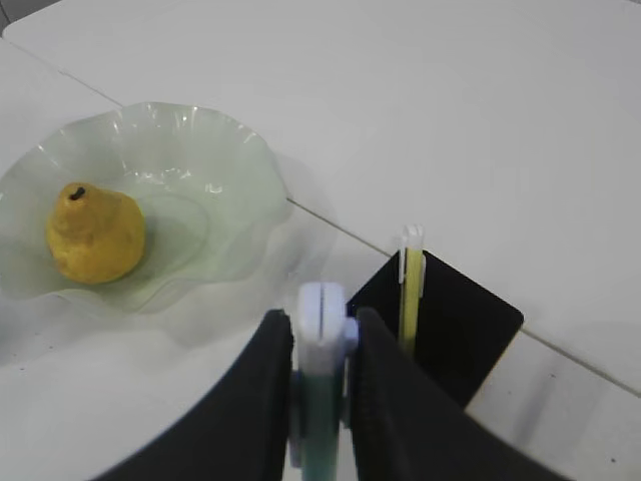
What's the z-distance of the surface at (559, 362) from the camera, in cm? The depth is 34.3 centimetres.
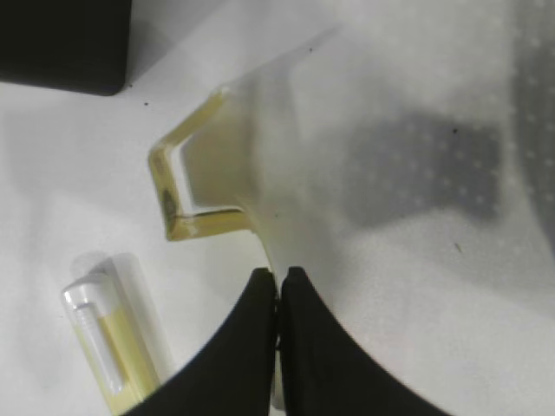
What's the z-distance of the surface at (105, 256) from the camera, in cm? The depth is 14.3 centimetres.
